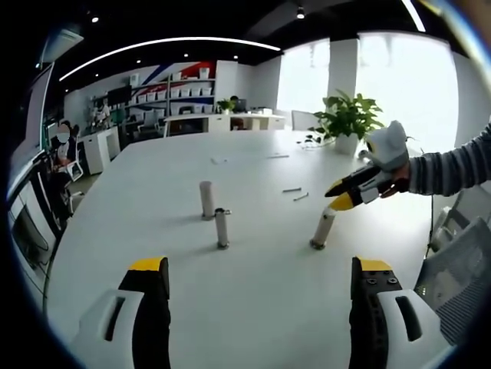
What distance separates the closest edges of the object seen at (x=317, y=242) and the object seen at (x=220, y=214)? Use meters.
0.123 m
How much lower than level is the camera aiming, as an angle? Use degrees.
28 deg
